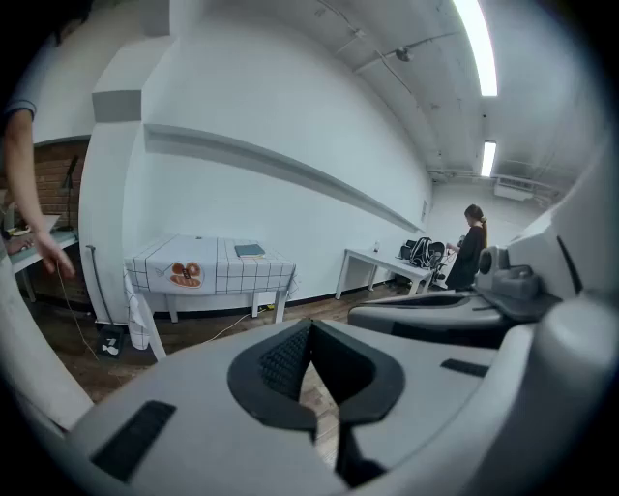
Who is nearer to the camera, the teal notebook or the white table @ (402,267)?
the teal notebook
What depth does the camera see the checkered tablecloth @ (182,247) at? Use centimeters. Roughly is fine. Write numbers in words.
sixty-three centimetres
